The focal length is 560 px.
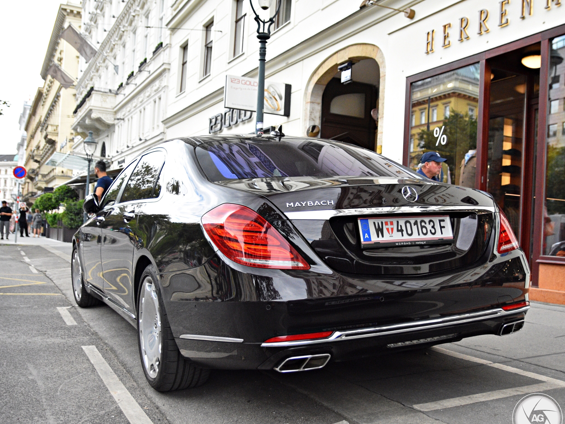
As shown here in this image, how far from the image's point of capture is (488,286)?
2.84 meters

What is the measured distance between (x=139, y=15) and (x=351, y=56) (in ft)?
70.5

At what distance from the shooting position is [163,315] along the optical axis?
3019 millimetres

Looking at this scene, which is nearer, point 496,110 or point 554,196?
point 554,196

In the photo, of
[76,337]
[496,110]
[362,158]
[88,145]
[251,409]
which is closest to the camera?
[251,409]

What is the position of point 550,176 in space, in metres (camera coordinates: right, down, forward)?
(3.63, -0.48, 7.54)

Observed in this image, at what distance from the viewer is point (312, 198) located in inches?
104

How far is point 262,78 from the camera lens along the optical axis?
974 centimetres

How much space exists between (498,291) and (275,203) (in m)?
1.27

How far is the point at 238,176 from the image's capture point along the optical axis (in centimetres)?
316

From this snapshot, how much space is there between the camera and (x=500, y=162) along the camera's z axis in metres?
9.04

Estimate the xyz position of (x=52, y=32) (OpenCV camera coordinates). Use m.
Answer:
(-28.49, -22.17, 70.55)

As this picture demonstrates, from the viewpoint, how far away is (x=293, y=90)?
1417 cm

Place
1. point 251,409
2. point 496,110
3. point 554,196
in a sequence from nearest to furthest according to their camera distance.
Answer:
point 251,409
point 554,196
point 496,110

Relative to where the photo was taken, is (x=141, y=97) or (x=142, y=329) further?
(x=141, y=97)

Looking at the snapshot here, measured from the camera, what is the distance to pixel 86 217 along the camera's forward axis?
2107 cm

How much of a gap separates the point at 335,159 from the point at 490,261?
119 cm

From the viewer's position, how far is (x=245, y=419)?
281 cm

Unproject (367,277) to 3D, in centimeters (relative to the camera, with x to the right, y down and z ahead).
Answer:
(39, 30, 256)

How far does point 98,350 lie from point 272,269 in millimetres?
2371

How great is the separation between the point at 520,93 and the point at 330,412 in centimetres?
763

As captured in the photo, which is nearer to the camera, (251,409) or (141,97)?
(251,409)

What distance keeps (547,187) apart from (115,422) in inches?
261
